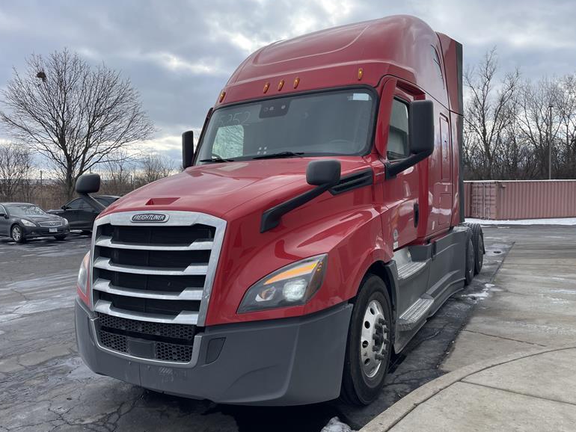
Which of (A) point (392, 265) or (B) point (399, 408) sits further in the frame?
(A) point (392, 265)

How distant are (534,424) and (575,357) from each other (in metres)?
1.50

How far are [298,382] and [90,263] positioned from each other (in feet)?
5.76

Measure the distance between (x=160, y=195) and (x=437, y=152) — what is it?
12.6ft

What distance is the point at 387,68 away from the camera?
14.2 ft

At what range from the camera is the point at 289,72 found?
463 centimetres

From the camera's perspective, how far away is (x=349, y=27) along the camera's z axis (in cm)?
493

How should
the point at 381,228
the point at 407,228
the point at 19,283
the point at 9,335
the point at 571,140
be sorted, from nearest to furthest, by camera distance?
the point at 381,228 < the point at 407,228 < the point at 9,335 < the point at 19,283 < the point at 571,140

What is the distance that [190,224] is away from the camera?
112 inches

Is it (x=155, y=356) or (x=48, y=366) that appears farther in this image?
(x=48, y=366)

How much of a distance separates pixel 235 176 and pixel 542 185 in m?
27.9

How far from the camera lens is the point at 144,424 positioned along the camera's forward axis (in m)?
3.26

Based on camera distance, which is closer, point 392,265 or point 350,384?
point 350,384

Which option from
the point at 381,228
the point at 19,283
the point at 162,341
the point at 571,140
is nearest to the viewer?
the point at 162,341

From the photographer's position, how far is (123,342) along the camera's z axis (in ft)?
10.0

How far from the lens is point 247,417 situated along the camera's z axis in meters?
3.34

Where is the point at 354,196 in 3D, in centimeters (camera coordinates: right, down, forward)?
(52, -15, 356)

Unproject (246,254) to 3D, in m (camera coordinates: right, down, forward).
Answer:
(-0.26, 0.24, 2.83)

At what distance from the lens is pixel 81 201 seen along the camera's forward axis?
2032cm

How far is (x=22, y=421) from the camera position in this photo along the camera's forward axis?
11.2 ft

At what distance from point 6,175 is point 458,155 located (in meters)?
41.7

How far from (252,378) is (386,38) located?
3.47 meters

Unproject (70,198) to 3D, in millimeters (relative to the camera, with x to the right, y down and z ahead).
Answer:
(-14728, -1190, 30919)
